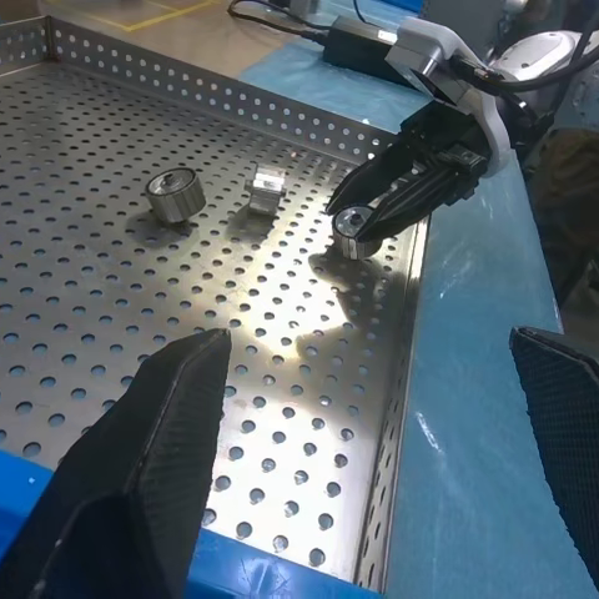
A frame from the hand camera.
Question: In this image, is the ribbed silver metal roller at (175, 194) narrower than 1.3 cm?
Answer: no

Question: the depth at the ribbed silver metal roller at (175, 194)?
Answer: 29.8 cm

